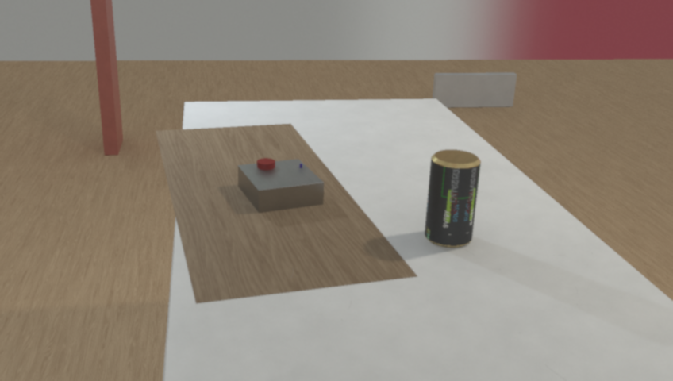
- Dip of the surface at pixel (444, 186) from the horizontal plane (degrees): 90°
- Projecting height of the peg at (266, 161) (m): 0.010 m
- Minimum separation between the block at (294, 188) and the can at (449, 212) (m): 0.174 m
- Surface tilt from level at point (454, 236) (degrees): 90°
